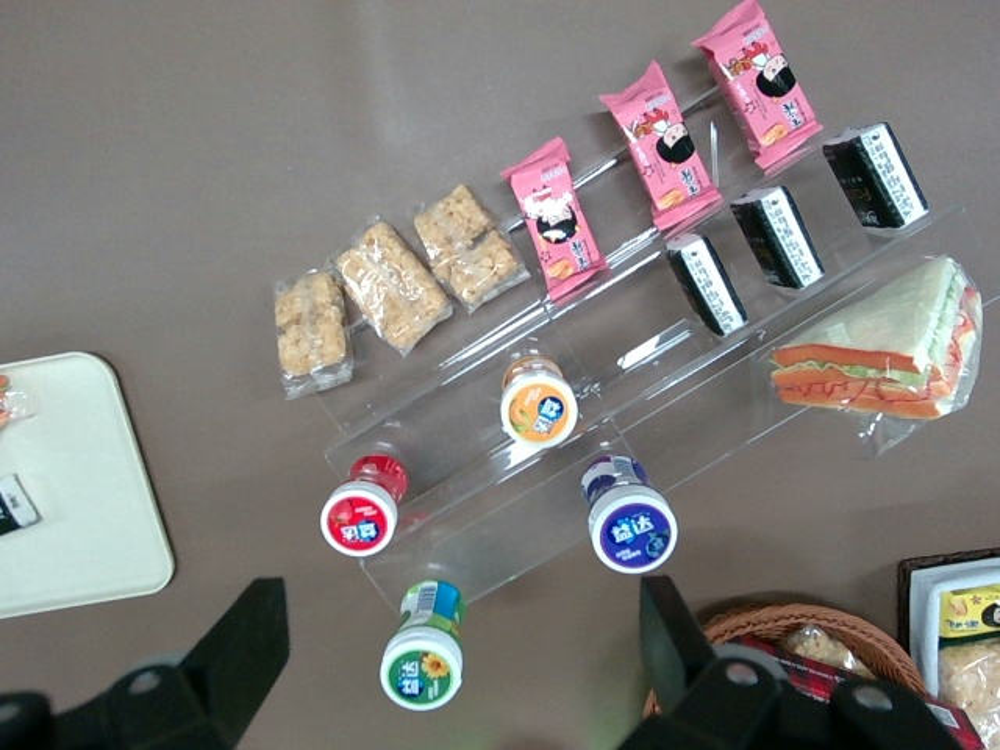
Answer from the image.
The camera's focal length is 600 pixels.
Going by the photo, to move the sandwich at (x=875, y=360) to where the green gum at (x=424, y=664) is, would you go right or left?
Left.
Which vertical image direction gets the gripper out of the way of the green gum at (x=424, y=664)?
Up.
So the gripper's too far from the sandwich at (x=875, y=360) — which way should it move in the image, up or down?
Up.
